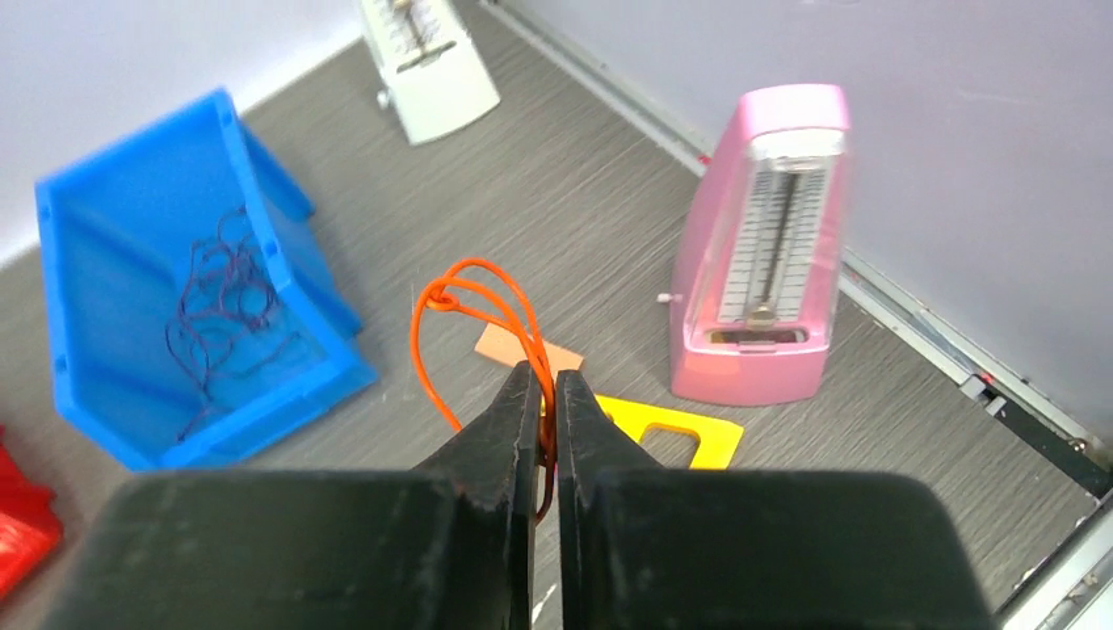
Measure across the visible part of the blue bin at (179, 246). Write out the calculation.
Actual size ≈ 24.8 cm
Edges: (104, 150), (258, 450)
Apparent size = √((258 − 104)² + (450 − 150)²) = 337 px
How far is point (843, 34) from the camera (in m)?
0.323
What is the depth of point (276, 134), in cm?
55.7
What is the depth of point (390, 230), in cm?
47.9
